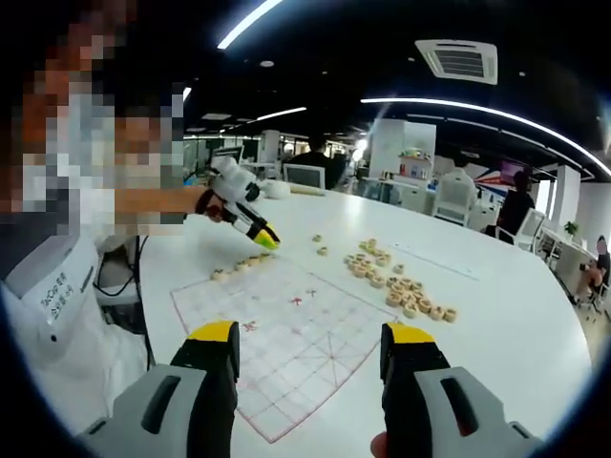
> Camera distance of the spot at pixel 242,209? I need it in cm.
around 41.5 centimeters
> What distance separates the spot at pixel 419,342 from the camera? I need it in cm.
around 8.0 centimeters
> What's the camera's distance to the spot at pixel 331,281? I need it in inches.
around 14.4 inches
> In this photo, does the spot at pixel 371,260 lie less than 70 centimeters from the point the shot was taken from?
yes
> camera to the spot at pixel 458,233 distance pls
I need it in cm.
around 70.7 centimeters
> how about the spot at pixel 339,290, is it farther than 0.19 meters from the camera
yes
